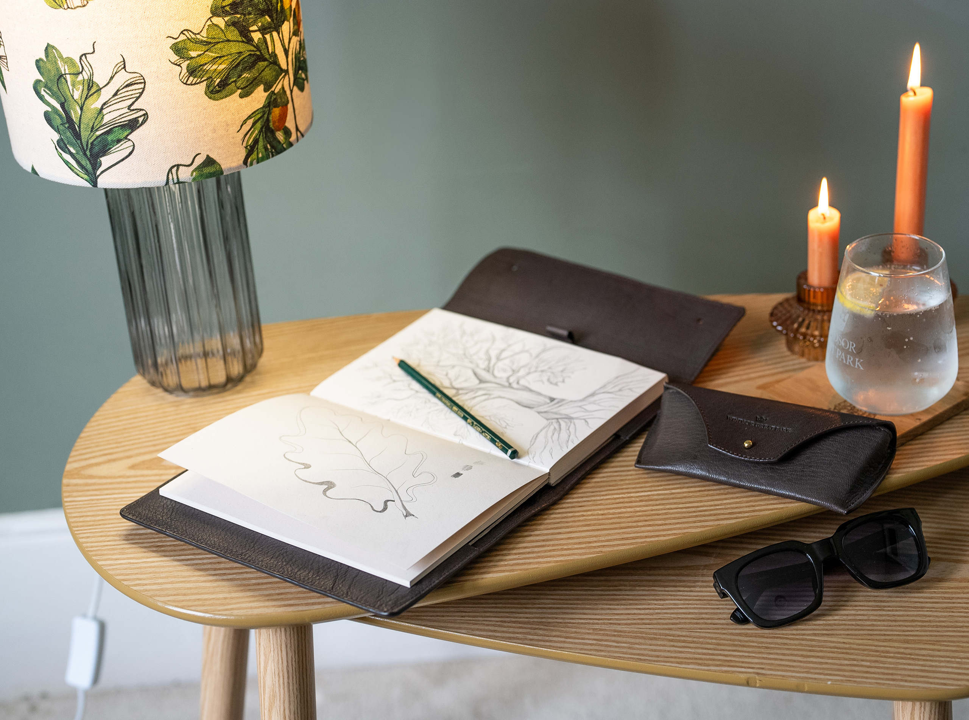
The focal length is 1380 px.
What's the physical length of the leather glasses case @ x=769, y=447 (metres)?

0.159 m.

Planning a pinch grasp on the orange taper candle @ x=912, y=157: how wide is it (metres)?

0.021 m, roughly.

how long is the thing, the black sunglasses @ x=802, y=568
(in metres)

0.137 m.

